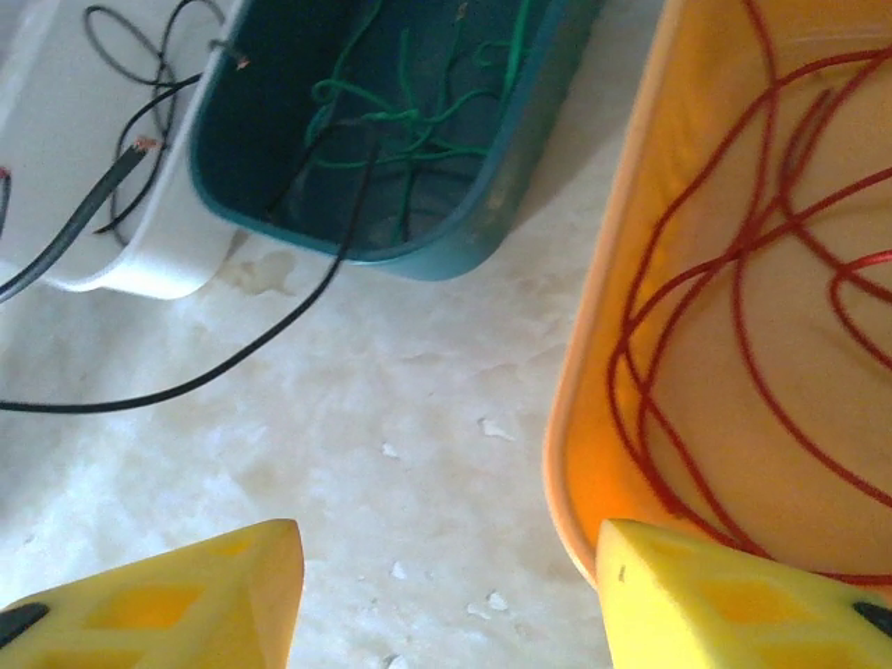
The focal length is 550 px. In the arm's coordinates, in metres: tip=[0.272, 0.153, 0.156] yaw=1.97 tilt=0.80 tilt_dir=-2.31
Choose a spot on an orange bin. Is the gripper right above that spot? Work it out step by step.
Orange bin: pixel (813, 521)
Where the gripper would land: (553, 519)
Error right in the picture ≈ 0.078 m
Error up in the picture ≈ -0.003 m
Picture right, in the arm's axes = (cos(yaw), sin(yaw)) = (cos(1.97), sin(1.97)) = (-0.389, 0.921)
Picture up, in the arm's axes = (-sin(yaw), cos(yaw)) = (-0.921, -0.389)
Move = error right × picture right + error up × picture up = 0.078 × (-0.389, 0.921) + (-0.003) × (-0.921, -0.389) = (-0.028, 0.073) m
Target = tip + move = (0.272, 0.153) + (-0.028, 0.073) = (0.244, 0.226) m
Length of the move = √((-0.028)² + 0.073²) = 0.078 m
Lined up (within 0.02 m)? 0.078 ≥ 0.02, so no
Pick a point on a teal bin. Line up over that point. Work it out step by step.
Teal bin: pixel (420, 63)
Where the gripper would land: (553, 519)
Error right in the picture ≈ -0.073 m
Error up in the picture ≈ 0.233 m
Picture right, in the arm's axes = (cos(yaw), sin(yaw)) = (cos(1.97), sin(1.97)) = (-0.389, 0.921)
Picture up, in the arm's axes = (-sin(yaw), cos(yaw)) = (-0.921, -0.389)
Move = error right × picture right + error up × picture up = -0.073 × (-0.389, 0.921) + 0.233 × (-0.921, -0.389) = (-0.186, -0.158) m
Target = tip + move = (0.272, 0.153) + (-0.186, -0.158) = (0.086, -0.005) m
Length of the move = √((-0.186)² + (-0.158)²) = 0.244 m
Lined up to begin with (within 0.02 m)? 0.244 ≥ 0.02, so no
